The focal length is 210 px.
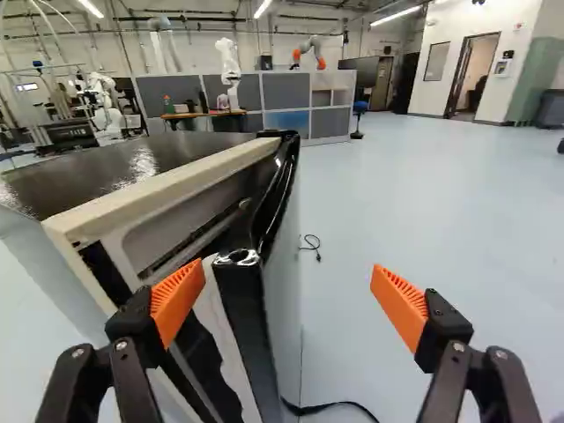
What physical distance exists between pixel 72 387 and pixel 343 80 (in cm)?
460.4

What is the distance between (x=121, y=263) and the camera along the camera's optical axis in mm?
226

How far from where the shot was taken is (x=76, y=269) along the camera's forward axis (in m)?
0.206

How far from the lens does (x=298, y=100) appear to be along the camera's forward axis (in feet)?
12.022

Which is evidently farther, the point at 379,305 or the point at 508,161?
the point at 508,161

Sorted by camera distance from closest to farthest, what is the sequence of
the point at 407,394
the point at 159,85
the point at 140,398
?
the point at 140,398 → the point at 407,394 → the point at 159,85

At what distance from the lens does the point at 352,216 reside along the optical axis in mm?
1794

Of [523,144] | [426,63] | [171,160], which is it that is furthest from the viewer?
[426,63]

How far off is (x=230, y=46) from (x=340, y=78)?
217.6cm

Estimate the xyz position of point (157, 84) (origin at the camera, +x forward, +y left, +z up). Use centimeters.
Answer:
(261.5, 169.6, 173.9)

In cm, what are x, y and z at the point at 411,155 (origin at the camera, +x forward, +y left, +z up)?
(329.9, -189.0, 103.8)

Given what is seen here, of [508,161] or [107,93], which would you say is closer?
[107,93]

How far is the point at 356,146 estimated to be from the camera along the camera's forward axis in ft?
13.008

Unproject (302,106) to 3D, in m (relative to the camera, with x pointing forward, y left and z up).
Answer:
(3.732, -0.205, 2.053)

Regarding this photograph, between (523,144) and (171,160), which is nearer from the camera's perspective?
(171,160)

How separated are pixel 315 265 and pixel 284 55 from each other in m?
8.267

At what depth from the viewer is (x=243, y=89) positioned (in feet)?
10.733

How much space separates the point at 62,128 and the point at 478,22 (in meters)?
10.038

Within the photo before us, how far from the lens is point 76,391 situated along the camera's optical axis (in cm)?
8.1

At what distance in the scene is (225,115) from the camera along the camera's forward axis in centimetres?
289.4

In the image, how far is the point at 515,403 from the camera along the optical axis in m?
0.077

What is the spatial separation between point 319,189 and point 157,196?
7.053 feet

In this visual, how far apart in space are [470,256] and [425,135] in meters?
4.492
